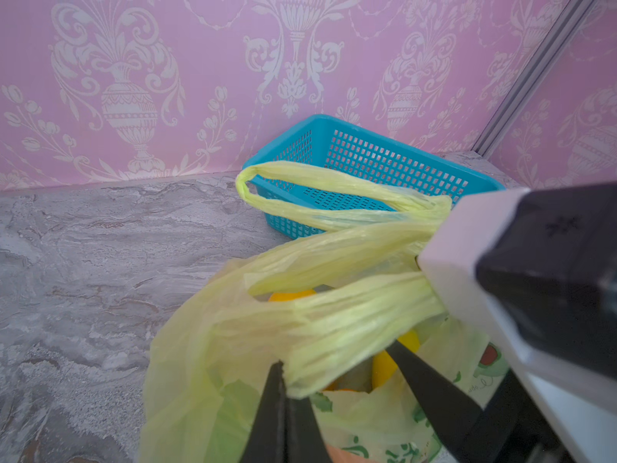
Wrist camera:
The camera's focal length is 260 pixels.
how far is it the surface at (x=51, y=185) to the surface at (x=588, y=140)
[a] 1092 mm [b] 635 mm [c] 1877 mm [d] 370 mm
a
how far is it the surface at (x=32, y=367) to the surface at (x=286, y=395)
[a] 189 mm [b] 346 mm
b
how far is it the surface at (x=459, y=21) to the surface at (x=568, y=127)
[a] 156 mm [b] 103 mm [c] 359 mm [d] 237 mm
c
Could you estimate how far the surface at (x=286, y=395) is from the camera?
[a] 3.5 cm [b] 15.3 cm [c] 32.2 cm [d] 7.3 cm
d
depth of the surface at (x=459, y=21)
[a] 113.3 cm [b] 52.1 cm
b
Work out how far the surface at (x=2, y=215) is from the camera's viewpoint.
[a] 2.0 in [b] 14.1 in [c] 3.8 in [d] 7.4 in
b
